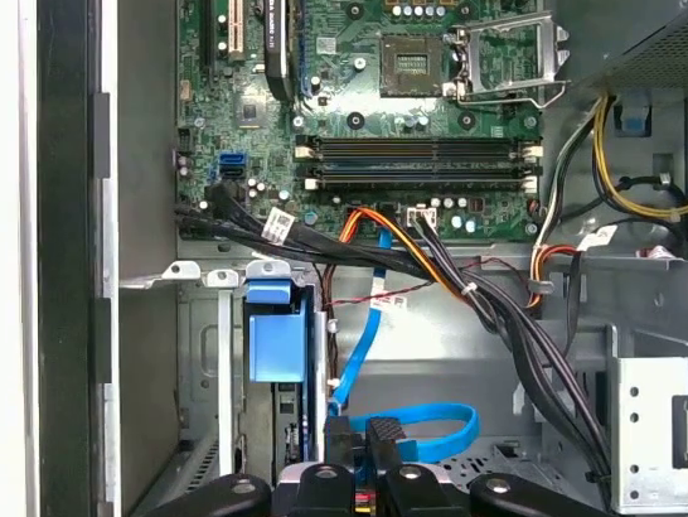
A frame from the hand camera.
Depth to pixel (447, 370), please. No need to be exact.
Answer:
Depth: 14 inches.
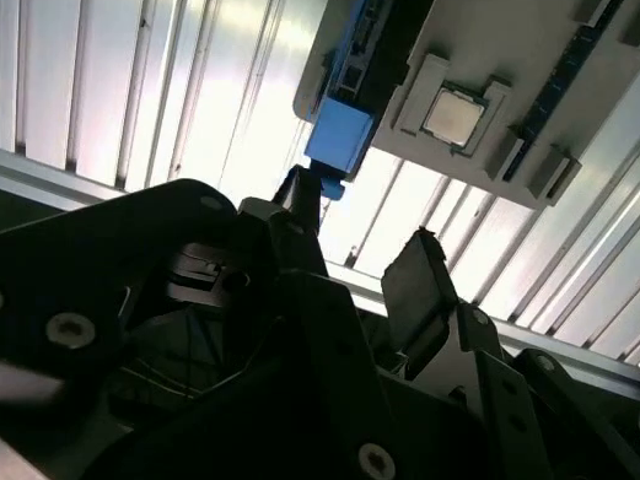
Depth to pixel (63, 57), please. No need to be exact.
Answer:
Depth: 14 inches.
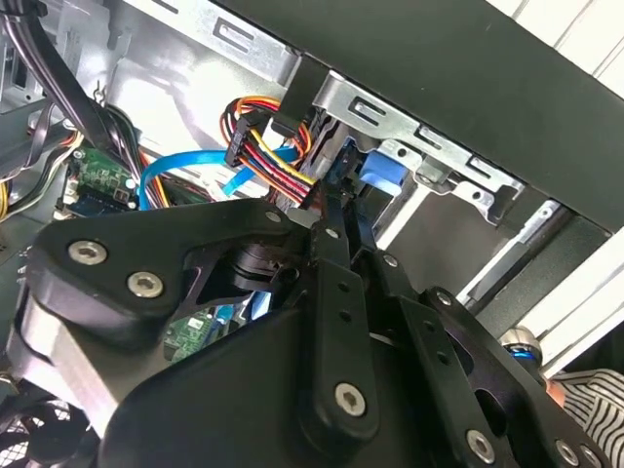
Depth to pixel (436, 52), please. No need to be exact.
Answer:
Depth: 4 inches.
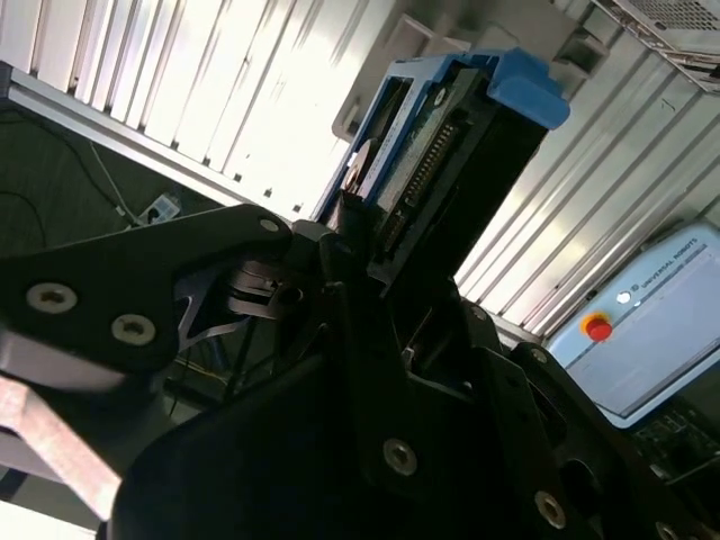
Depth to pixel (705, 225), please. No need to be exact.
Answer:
Depth: 21 inches.
